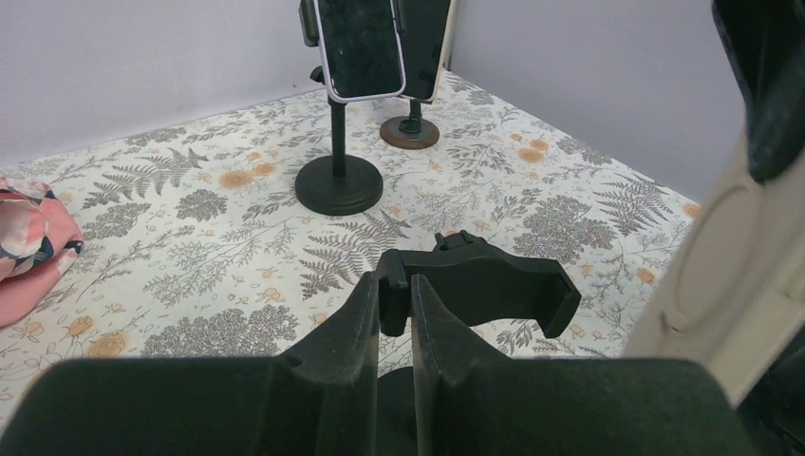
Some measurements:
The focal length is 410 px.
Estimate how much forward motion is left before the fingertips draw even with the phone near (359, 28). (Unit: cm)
About 29.2 cm along the axis.
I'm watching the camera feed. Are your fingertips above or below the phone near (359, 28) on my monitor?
In the picture, the fingertips are below the phone near (359, 28).
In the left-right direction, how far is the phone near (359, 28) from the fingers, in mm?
That's 39 mm left.
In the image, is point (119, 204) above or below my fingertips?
In the image, point (119, 204) is above the fingertips.
